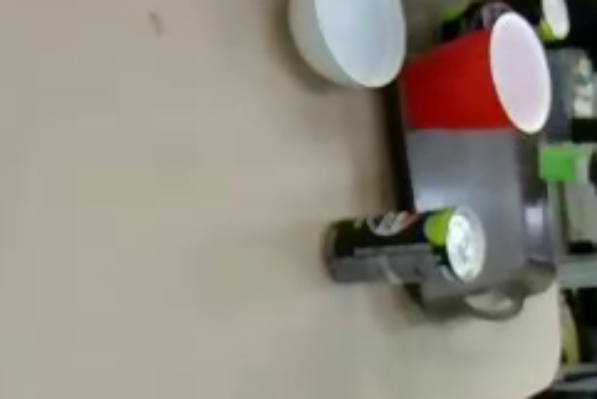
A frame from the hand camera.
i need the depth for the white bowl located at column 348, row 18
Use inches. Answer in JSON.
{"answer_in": 29.7}
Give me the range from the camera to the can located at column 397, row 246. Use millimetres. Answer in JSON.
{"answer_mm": 735}
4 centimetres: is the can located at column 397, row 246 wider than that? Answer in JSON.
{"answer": true}
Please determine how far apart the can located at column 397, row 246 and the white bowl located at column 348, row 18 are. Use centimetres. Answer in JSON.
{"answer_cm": 20.4}
